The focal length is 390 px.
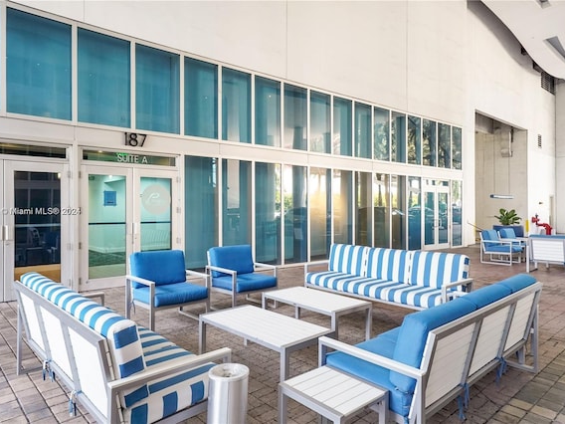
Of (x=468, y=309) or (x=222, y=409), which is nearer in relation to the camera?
(x=222, y=409)

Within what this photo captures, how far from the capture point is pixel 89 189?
22.1 feet

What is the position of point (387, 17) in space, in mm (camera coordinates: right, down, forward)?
(3161, -5871, 11907)

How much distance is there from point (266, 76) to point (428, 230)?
8107 mm

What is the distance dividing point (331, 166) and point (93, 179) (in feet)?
19.7

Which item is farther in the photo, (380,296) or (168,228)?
(168,228)

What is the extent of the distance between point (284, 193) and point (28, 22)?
5938 millimetres

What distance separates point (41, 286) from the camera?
110 inches

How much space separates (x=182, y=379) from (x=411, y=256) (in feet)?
12.5

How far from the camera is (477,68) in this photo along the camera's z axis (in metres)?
15.8

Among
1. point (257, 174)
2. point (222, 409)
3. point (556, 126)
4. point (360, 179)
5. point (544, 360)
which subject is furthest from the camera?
point (556, 126)

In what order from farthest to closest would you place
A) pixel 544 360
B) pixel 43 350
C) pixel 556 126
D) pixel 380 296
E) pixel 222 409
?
1. pixel 556 126
2. pixel 380 296
3. pixel 544 360
4. pixel 43 350
5. pixel 222 409

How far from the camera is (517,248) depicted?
10.3 meters

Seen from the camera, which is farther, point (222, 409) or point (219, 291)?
point (219, 291)

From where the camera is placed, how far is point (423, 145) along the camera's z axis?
1361 centimetres

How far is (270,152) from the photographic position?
30.1 feet

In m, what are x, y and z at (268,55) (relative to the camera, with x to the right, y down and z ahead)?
(-0.34, -3.61, 9.02)

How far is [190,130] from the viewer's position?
7.90 m

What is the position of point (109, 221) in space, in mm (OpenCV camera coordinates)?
(-3119, 171, 6980)

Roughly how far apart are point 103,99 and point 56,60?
90 centimetres

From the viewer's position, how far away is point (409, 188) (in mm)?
13093

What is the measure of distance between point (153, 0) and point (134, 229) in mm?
4290

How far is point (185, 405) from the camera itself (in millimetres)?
2146
